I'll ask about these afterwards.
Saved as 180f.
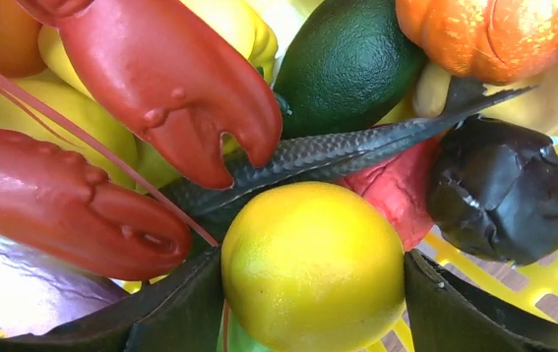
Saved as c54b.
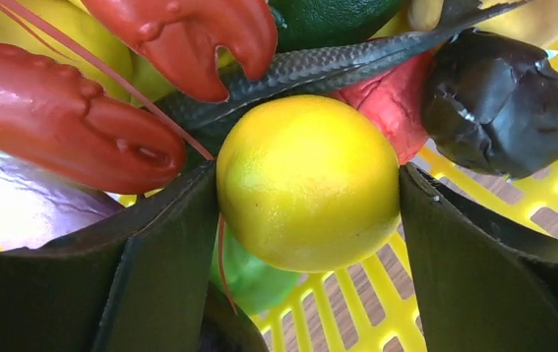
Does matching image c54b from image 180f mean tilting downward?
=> yes
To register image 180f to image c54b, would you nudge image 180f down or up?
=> up
